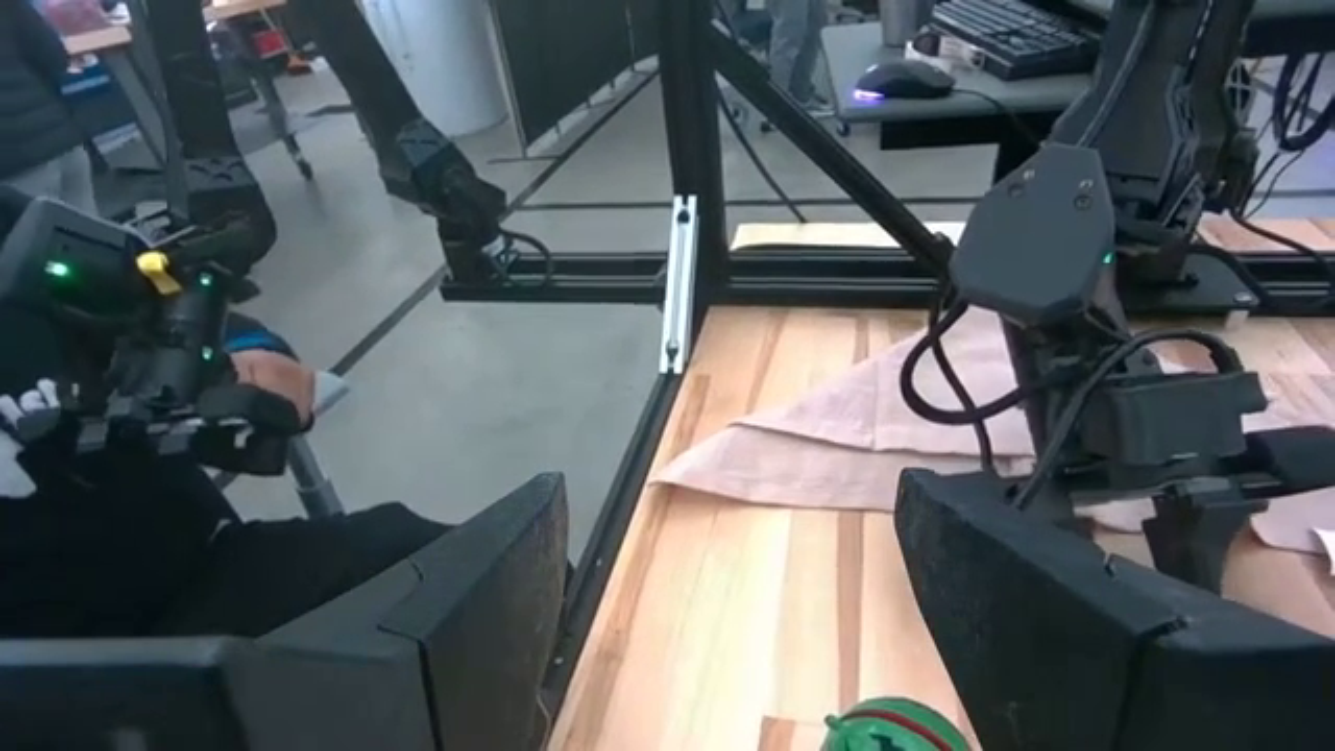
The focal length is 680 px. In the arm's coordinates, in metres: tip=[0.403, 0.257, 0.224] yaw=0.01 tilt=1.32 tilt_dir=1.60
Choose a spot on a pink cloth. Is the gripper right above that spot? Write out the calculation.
Pink cloth: pixel (814, 455)
Going straight down, the gripper lands: below the picture
Offset right in the picture ≈ 0.066 m
Offset up in the picture ≈ 0.258 m
Picture right, in the arm's axes = (cos(yaw), sin(yaw)) = (cos(0.01), sin(0.01)) = (1.000, 0.010)
Picture up, in the arm's axes = (-sin(yaw), cos(yaw)) = (-0.010, 1.000)
Move = offset right · picture right + offset up · picture up = 0.066 · (1.000, 0.010) + 0.258 · (-0.010, 1.000) = (0.063, 0.259) m
Goal = tip + move = (0.403, 0.257) + (0.063, 0.259) = (0.466, 0.516) m
Length of the move = √(0.063² + 0.259²) = 0.267 m
Lined up (within 0.02 m)? 0.267 ≥ 0.02, so no
